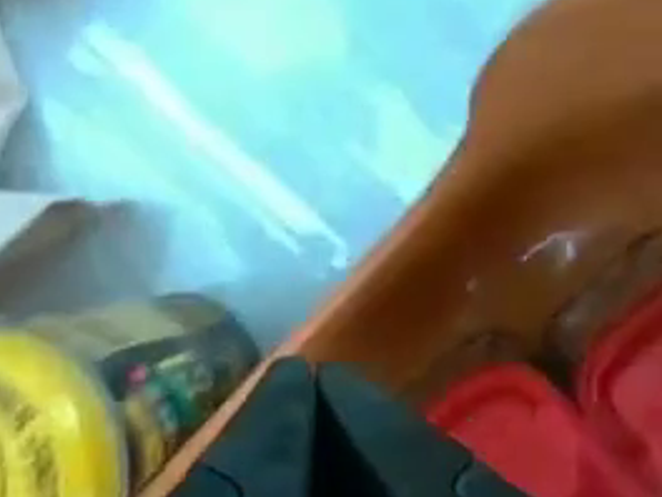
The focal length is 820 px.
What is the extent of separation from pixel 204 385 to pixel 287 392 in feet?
0.319

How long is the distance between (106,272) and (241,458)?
184 mm

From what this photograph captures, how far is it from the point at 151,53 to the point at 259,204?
57 mm

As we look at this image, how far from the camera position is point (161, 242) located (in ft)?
0.801

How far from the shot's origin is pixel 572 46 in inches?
4.65

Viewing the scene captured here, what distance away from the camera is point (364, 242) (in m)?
0.234

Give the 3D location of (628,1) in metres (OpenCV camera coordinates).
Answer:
(0.037, -0.031, 0.109)

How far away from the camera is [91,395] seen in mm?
138

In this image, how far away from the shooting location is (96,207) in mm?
242

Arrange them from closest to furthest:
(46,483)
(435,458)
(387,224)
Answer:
(435,458) < (46,483) < (387,224)

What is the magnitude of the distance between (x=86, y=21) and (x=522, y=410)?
17.8cm

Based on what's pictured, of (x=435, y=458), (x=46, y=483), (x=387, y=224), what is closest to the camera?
(x=435, y=458)

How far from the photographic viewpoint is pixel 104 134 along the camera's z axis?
246 mm

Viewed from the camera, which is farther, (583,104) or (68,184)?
(68,184)

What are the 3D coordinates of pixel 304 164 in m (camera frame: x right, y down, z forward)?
(-0.008, -0.024, 0.237)

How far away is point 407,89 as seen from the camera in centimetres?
23.1

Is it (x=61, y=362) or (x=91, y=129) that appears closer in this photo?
(x=61, y=362)

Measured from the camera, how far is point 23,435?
0.429 ft

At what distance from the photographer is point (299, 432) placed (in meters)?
0.081

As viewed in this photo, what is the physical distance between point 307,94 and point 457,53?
0.140ft

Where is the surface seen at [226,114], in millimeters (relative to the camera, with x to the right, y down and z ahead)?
(-31, -40, 240)

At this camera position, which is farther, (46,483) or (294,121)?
(294,121)
